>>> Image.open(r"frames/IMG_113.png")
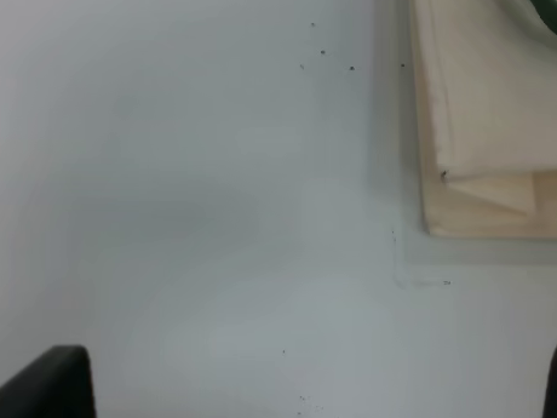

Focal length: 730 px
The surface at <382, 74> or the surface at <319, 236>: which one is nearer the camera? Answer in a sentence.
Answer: The surface at <319, 236> is closer to the camera.
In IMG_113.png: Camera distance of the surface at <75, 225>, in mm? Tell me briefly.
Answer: Depth: 420 millimetres.
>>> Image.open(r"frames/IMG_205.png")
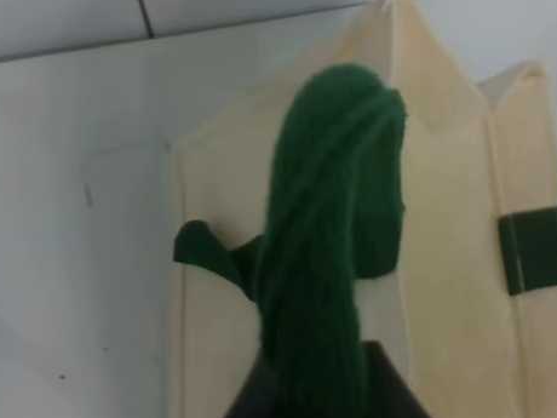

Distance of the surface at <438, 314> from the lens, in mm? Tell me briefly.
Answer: Roughly 466 millimetres from the viewpoint.
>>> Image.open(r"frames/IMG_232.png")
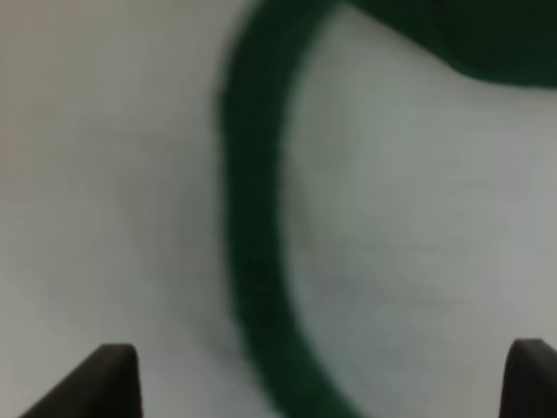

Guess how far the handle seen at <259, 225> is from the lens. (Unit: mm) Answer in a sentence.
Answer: I'd say 229 millimetres.
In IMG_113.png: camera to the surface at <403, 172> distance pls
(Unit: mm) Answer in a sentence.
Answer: The camera is 435 millimetres from the surface at <403, 172>.
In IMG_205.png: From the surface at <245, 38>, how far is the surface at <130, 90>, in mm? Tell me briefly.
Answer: Straight line: 91 millimetres.
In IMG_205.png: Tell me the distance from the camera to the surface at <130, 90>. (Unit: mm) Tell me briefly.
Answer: About 529 millimetres.
